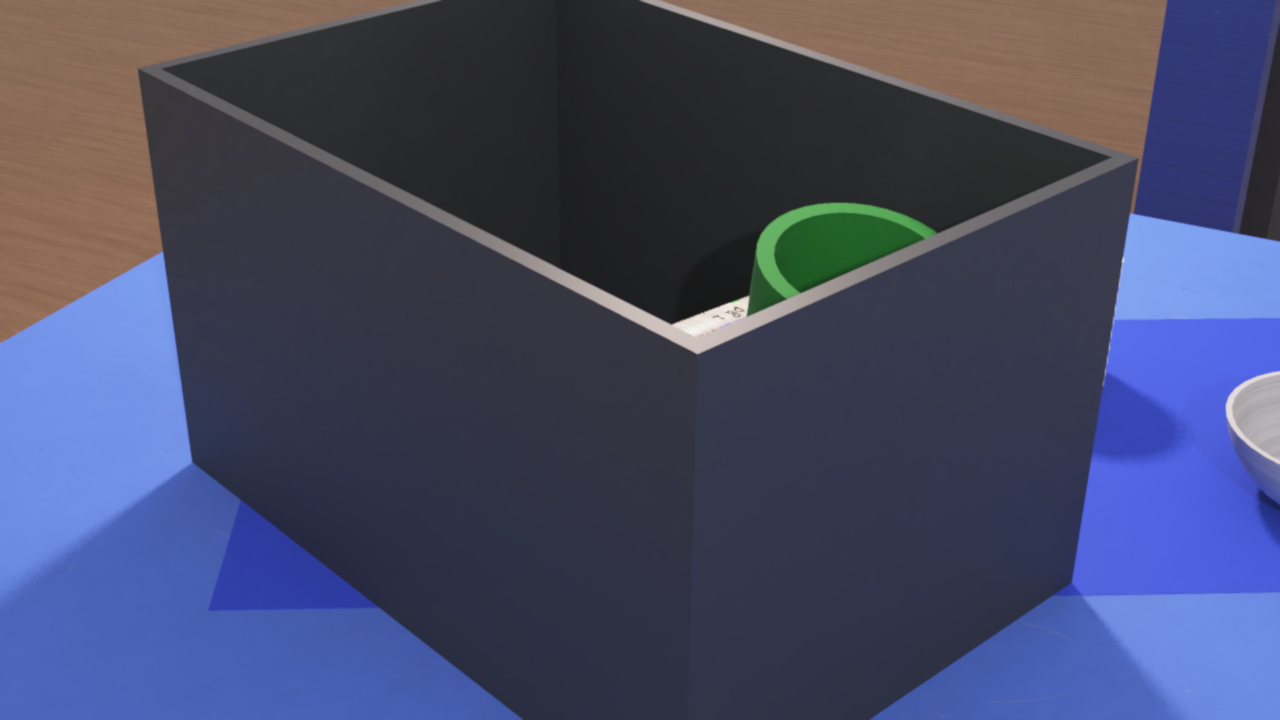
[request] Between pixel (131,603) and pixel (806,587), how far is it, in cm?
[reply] 33.7
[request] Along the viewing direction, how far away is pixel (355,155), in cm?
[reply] 91.3
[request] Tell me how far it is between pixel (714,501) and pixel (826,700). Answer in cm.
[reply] 14.7
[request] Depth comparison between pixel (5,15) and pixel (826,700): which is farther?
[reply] pixel (5,15)
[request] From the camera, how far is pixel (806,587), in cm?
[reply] 67.1
